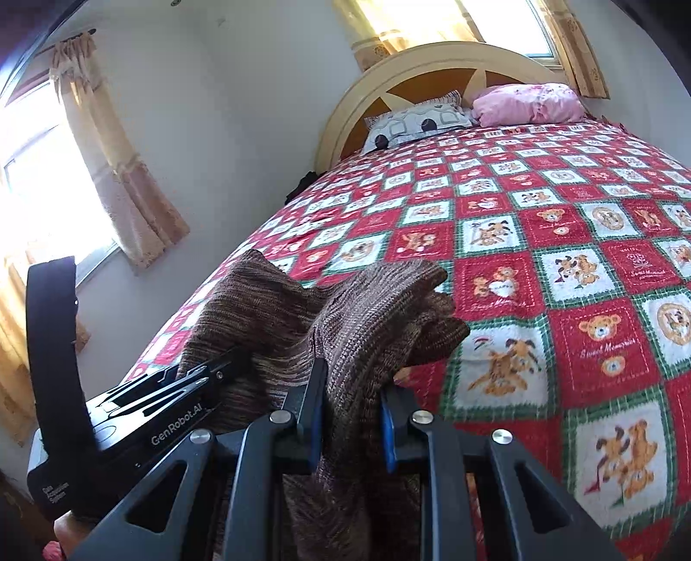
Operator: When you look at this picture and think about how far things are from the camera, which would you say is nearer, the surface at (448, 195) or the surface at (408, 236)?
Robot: surface at (408, 236)
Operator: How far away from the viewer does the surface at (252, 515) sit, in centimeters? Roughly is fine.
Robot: 4
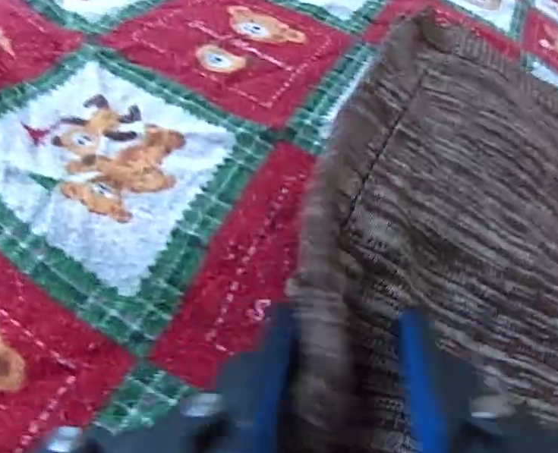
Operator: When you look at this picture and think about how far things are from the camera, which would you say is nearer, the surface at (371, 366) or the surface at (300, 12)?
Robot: surface at (371, 366)
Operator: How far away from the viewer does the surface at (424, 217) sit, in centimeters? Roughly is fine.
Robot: 14
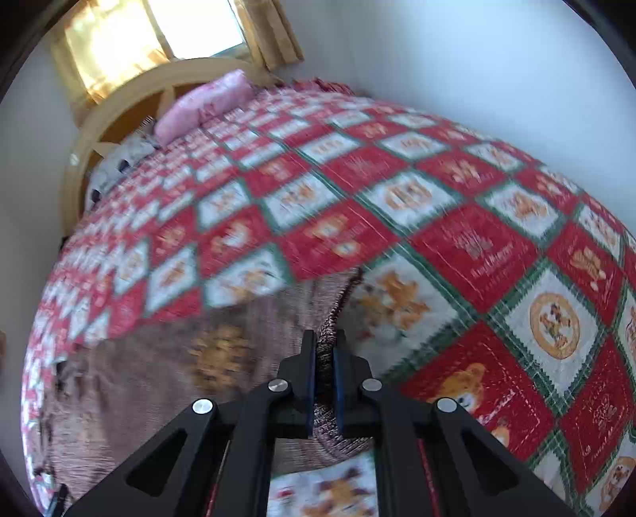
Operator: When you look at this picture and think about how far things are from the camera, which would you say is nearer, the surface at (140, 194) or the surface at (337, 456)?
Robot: surface at (337, 456)
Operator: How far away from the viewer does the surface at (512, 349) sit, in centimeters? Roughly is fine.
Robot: 11
